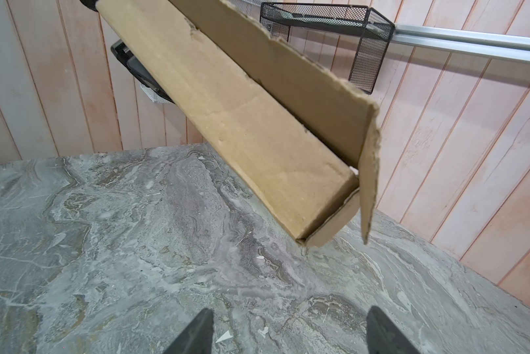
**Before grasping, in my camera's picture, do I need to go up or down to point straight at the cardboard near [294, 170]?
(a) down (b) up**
b

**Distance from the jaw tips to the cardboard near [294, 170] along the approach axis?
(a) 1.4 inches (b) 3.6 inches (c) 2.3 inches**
c

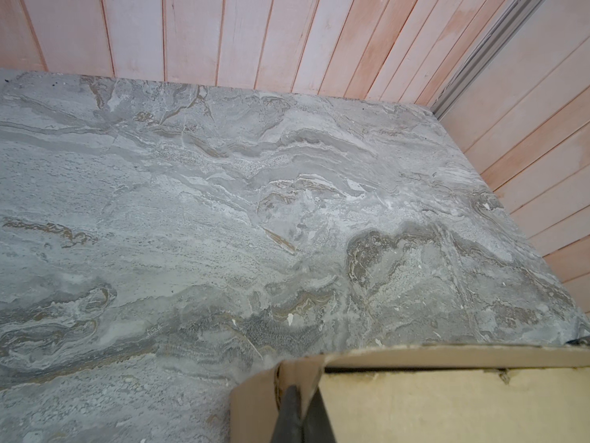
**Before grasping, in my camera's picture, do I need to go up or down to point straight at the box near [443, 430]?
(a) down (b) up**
a

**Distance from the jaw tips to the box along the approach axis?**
0.4 inches

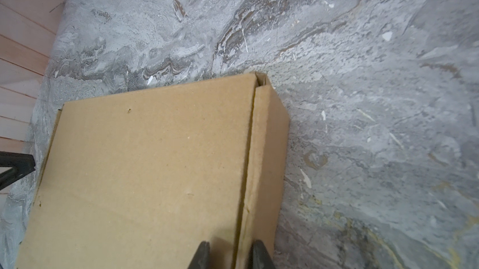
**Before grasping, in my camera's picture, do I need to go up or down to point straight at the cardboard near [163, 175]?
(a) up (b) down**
a

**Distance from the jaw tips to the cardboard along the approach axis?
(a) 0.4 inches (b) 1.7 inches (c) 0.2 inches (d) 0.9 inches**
b

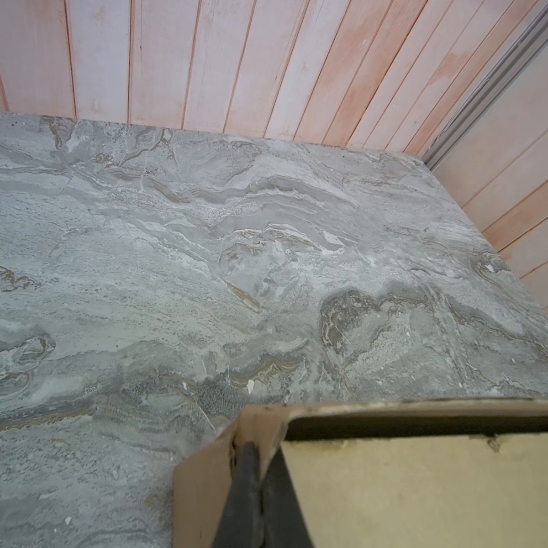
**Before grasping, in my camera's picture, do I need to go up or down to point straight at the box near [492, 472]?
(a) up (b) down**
b

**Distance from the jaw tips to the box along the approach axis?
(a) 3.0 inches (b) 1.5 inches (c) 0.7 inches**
c

